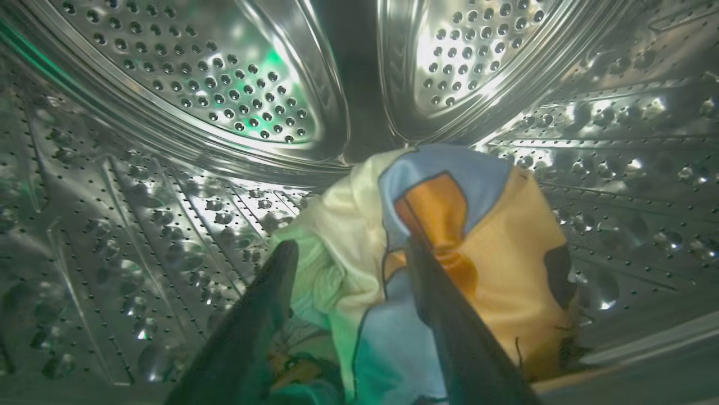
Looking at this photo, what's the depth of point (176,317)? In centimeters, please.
Its depth is about 18.1 cm.

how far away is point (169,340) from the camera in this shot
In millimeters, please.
Depth: 171 mm.

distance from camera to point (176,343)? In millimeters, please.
The camera is 171 mm from point (176,343).

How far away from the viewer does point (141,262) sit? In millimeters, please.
Roughly 191 mm.

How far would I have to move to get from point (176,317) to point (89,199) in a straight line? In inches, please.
Looks like 4.2 in.

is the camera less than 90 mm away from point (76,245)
No.

